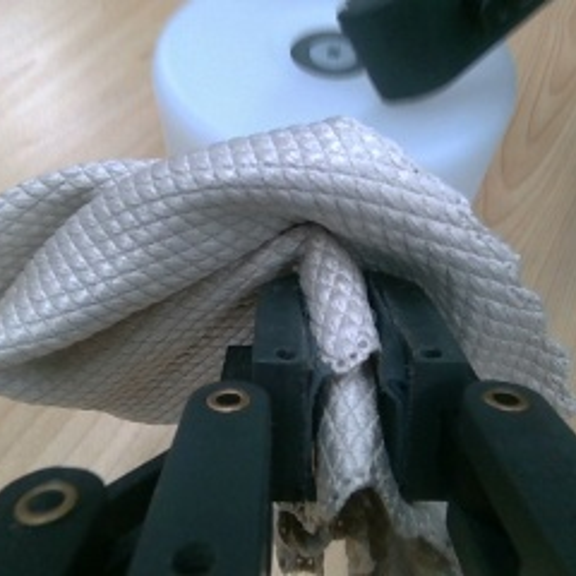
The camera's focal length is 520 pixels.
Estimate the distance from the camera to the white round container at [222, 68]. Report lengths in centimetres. It's 11.4cm away.
